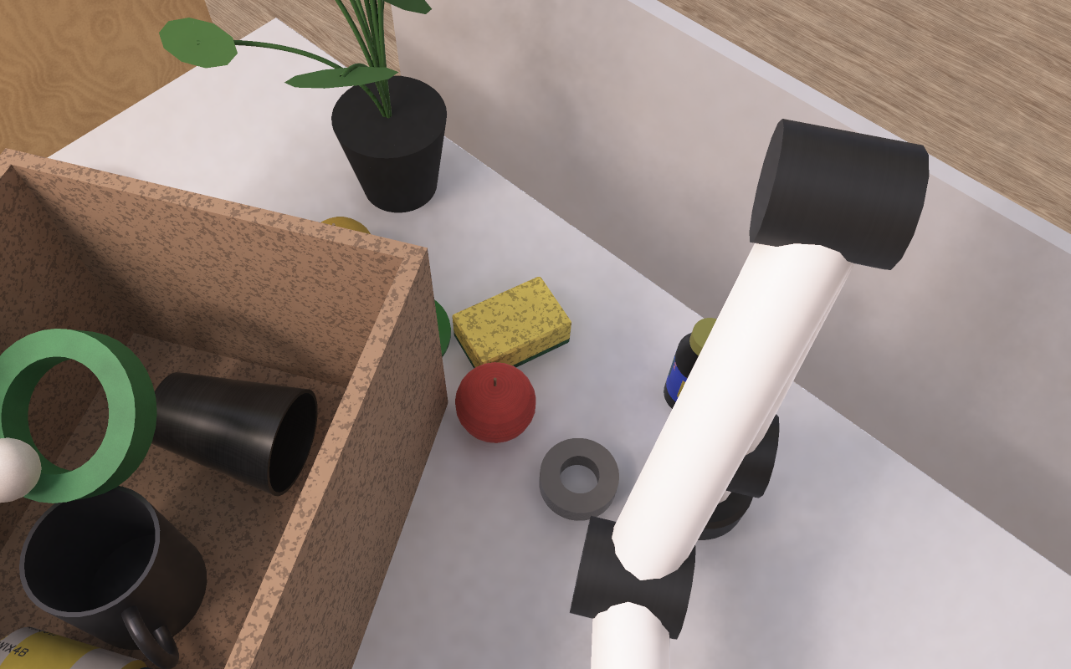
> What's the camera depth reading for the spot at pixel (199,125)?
Close to 88.8 cm.
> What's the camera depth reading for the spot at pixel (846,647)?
Close to 63.4 cm.
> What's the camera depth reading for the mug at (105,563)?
Close to 64.4 cm.
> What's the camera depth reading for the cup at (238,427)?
Close to 62.3 cm.
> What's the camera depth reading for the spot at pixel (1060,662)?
Close to 63.2 cm.
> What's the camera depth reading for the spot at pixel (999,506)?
Close to 95.0 cm.
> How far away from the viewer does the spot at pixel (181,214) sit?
The spot at pixel (181,214) sits about 56.3 cm away.
